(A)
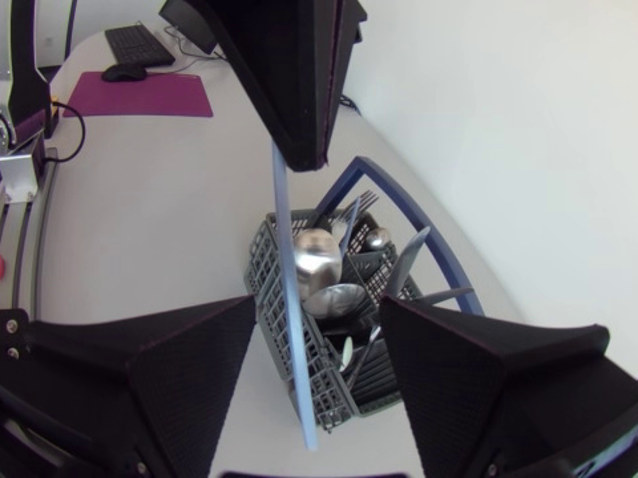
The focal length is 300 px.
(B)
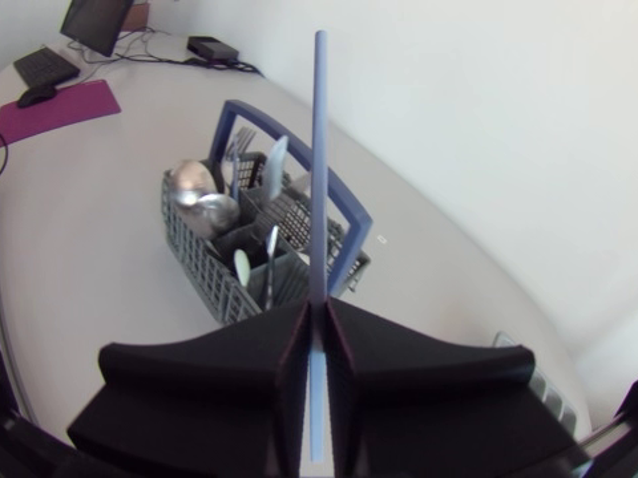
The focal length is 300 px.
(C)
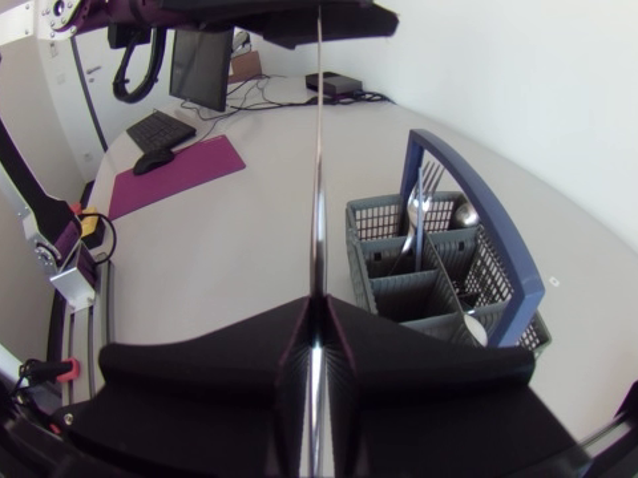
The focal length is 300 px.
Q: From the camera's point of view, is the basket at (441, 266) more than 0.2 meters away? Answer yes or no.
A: Yes
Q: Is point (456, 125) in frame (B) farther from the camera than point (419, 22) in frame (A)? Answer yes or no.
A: No
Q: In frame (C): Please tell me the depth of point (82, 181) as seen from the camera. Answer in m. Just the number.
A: 2.160
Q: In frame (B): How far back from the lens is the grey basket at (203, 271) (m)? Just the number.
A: 0.312
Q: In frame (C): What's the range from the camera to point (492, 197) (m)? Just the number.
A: 0.171
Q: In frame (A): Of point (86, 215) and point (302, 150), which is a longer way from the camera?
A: point (86, 215)
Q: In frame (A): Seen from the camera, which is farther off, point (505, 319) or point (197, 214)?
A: point (505, 319)
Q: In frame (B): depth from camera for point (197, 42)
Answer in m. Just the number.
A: 0.929
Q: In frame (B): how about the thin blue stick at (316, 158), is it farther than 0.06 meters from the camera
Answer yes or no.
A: Yes
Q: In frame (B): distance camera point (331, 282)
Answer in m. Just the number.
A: 0.263
